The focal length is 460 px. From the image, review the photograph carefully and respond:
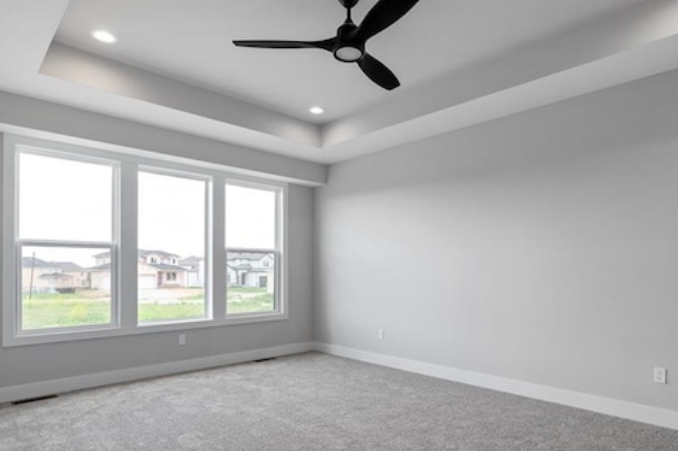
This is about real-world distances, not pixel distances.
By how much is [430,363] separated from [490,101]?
2.78 metres

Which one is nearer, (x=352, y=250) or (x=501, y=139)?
(x=501, y=139)

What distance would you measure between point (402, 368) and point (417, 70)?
3.23 meters

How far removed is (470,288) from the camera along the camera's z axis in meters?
4.69

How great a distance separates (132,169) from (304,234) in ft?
7.96

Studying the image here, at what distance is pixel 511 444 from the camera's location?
2974 millimetres

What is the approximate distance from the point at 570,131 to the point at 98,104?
13.7 ft

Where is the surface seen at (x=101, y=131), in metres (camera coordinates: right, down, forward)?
(-2.24, -0.88, 4.53)

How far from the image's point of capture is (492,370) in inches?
174

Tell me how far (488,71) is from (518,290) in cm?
199

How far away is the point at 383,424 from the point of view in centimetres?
339

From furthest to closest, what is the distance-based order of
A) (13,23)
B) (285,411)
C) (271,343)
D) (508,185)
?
(271,343) → (508,185) → (285,411) → (13,23)

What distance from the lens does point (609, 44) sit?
3.24 meters

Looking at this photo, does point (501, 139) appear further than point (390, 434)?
Yes

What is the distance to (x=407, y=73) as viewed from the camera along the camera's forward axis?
4.22 m

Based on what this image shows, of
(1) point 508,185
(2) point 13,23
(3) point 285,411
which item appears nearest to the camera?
(2) point 13,23

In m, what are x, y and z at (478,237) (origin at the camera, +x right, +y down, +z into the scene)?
(1.43, 0.13, 4.68)

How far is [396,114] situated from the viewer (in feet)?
15.6

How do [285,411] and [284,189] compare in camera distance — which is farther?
[284,189]

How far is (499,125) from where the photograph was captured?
4.57 meters

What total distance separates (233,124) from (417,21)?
7.29 ft

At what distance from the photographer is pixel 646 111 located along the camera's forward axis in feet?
11.7

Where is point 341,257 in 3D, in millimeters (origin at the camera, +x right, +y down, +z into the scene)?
(36, 441, 6242)
